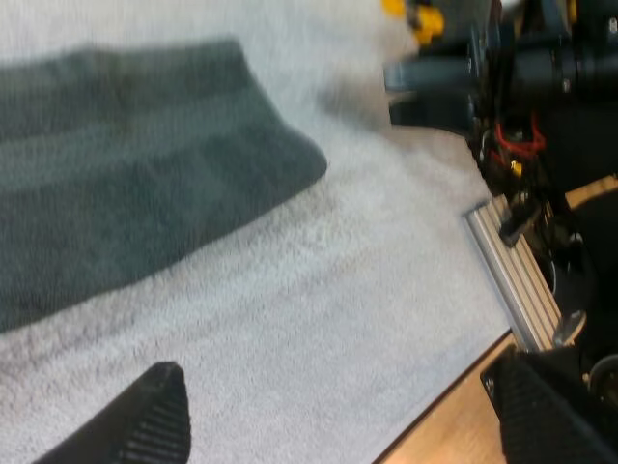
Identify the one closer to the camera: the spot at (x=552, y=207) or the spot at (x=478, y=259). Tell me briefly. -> The spot at (x=478, y=259) sits closer.
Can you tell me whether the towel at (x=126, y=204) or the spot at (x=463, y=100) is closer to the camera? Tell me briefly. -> The towel at (x=126, y=204), it seems.
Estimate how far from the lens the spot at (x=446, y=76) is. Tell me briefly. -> I'd estimate 44.6 centimetres.
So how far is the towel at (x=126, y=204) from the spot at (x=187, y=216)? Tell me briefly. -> Around 4.0 centimetres, point to point.
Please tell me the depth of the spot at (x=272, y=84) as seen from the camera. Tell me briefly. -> About 47.5 centimetres.
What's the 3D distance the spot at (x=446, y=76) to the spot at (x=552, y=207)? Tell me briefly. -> It's about 107.6 centimetres.
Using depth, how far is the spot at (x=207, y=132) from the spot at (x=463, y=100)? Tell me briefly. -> It comes to 21.1 centimetres.
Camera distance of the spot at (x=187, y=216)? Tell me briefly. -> Roughly 37.2 centimetres from the viewpoint.
